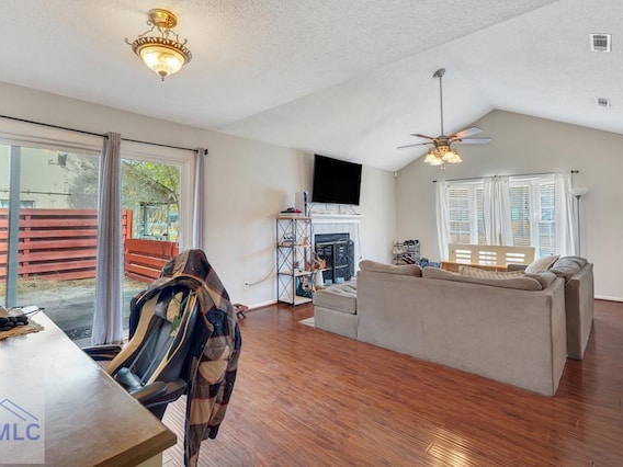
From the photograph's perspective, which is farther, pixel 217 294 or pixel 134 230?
pixel 134 230

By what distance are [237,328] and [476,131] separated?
390cm

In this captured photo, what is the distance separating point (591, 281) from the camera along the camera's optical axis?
4.17 metres

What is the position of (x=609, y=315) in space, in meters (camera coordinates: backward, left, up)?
(-4.83, -4.29, -1.18)

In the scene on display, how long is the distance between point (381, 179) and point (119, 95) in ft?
19.5

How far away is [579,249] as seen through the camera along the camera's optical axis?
5.93m

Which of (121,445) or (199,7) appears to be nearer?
(121,445)

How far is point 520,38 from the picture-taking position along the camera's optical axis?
3549mm

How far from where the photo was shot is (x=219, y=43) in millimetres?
2285

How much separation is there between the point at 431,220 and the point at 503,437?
19.9ft

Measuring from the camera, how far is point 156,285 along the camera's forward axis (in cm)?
158

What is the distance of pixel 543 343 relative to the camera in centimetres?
256

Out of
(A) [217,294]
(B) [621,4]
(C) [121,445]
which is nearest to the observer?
(C) [121,445]

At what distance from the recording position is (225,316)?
1.36 meters

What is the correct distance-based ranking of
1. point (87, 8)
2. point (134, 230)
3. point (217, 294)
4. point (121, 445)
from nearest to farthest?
point (121, 445)
point (217, 294)
point (87, 8)
point (134, 230)

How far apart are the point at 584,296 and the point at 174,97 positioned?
472 centimetres

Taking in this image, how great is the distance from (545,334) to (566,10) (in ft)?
8.82

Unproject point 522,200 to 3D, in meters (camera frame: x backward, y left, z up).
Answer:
(-6.54, -4.17, 0.66)

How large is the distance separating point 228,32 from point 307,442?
8.95ft

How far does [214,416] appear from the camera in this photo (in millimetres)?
1382

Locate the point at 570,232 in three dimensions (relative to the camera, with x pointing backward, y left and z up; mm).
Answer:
(-5964, -4641, 11)

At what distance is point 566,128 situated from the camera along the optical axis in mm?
6016
